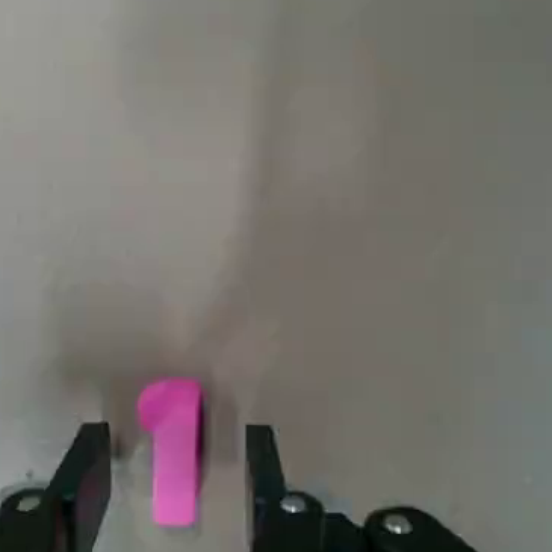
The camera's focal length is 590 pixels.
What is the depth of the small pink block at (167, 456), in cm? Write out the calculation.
True span ≈ 4.0 cm
Endpoints: (165, 525), (170, 378)
Span in the image = sqrt((170 - 165)^2 + (525 - 378)^2) = 147 px
Depth = focal length * true span / span in the image = 590 * 4.0 / 147 = 16.1 cm
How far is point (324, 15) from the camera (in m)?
0.15
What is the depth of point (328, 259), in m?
0.16
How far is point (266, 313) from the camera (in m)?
0.16
